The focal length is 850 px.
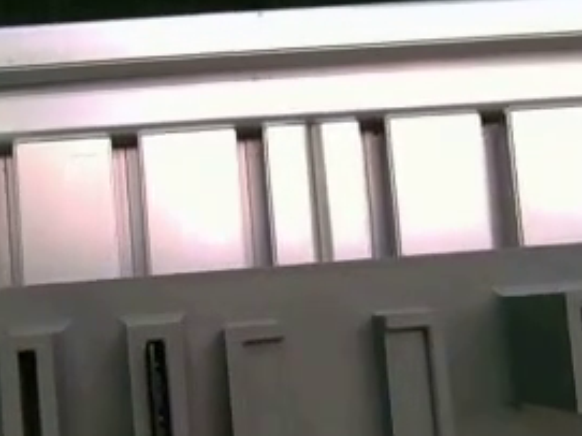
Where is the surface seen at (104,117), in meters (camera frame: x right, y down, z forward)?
(-0.059, -0.032, 0.265)

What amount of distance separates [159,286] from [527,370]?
11.2cm

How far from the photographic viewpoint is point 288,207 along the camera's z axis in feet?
0.90

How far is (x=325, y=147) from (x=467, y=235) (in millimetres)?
53

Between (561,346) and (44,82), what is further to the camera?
(44,82)

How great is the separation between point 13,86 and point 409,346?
0.15 metres

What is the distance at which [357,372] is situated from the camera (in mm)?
263

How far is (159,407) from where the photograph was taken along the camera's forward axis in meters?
0.23

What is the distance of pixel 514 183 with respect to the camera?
0.944 feet

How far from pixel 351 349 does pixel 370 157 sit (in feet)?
0.20

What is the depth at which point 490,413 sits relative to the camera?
270 millimetres

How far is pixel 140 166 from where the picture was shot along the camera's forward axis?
267 millimetres

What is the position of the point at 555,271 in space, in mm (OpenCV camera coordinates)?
(81, 17, 281)

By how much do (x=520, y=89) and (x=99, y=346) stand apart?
0.16 meters

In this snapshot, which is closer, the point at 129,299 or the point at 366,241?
the point at 129,299

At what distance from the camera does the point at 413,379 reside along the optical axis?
0.846 ft

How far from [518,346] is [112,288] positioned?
123 mm

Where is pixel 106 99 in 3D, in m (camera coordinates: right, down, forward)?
(-0.058, -0.037, 0.266)

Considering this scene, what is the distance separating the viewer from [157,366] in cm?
23.5

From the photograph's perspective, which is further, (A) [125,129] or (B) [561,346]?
(A) [125,129]

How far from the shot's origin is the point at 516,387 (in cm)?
27.0
